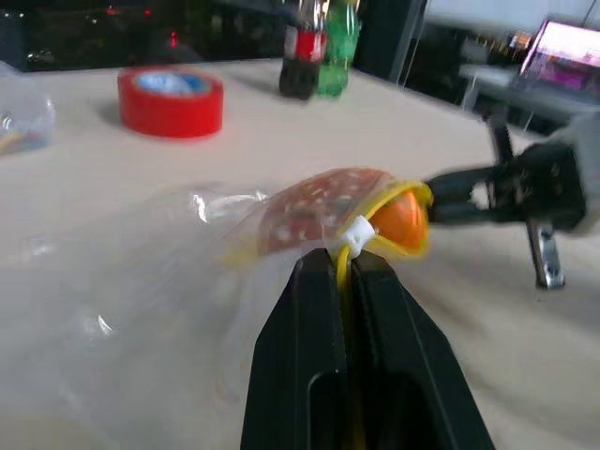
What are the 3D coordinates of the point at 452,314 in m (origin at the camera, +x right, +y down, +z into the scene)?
(0.099, 0.056, 0.242)

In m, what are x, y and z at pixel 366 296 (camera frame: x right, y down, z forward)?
(0.012, 0.013, 0.070)

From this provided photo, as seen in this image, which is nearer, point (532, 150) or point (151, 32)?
point (532, 150)

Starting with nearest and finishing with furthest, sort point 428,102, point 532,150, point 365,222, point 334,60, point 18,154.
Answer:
point 365,222 < point 532,150 < point 18,154 < point 334,60 < point 428,102

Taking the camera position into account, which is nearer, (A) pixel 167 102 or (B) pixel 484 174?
(B) pixel 484 174

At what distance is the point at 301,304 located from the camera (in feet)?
0.223

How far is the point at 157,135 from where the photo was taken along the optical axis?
38.7 centimetres

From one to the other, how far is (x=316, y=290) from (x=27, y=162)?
338mm

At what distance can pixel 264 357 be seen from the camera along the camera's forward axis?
63mm

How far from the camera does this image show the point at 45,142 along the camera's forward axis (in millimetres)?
339

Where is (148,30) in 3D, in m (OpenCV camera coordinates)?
(-0.350, -0.461, 0.851)

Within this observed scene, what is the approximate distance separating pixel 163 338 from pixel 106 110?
340 millimetres

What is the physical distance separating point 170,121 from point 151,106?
0.022 metres

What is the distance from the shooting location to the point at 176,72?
425 mm

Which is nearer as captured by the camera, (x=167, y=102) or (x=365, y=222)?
(x=365, y=222)

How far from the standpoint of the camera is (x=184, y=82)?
41.6 cm

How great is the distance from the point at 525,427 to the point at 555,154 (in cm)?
14.5

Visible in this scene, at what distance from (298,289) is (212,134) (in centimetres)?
37.8

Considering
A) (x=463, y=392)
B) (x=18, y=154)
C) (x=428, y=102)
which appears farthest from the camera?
(x=428, y=102)

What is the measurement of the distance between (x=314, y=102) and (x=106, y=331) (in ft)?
1.534

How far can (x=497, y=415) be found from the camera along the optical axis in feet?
0.620

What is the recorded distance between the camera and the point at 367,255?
0.087 metres

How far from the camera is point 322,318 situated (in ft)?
0.214
